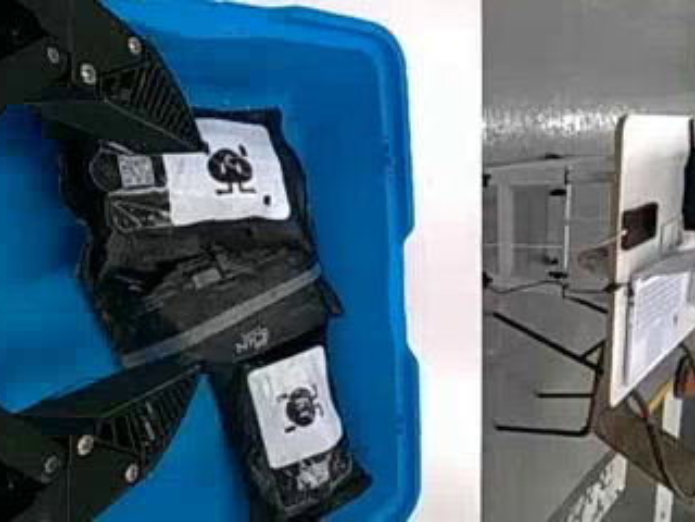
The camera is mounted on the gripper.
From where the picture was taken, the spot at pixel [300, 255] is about 29.8 centimeters away.
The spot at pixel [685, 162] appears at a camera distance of 108.1 centimeters.
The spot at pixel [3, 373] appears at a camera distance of 22.8 centimeters.
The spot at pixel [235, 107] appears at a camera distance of 28.7 centimeters.
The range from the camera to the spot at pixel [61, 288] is 24.0 centimeters.
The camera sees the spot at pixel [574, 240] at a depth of 234.1 centimeters.
